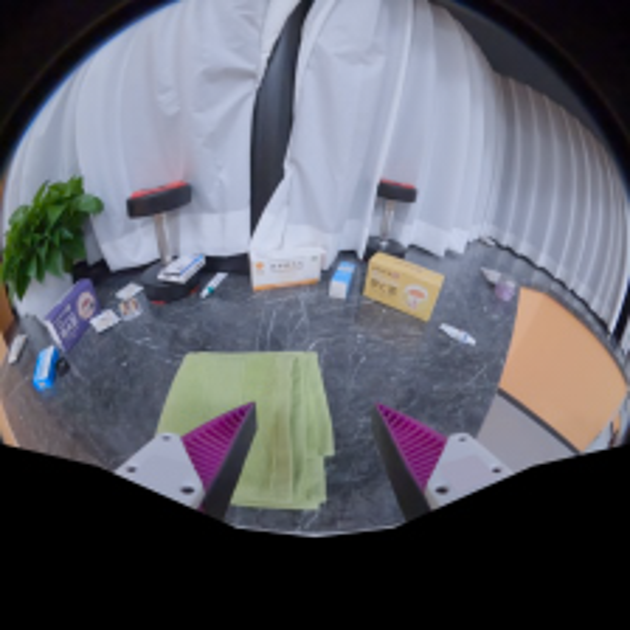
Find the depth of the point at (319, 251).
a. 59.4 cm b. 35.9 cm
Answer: a. 59.4 cm
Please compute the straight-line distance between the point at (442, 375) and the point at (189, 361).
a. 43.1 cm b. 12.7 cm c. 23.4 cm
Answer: a. 43.1 cm
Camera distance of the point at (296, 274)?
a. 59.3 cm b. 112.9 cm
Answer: a. 59.3 cm
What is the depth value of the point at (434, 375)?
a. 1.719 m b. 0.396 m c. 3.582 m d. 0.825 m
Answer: b. 0.396 m
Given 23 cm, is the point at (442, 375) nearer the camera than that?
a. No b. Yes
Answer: a. No
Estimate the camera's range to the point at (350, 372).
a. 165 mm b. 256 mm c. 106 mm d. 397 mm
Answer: d. 397 mm
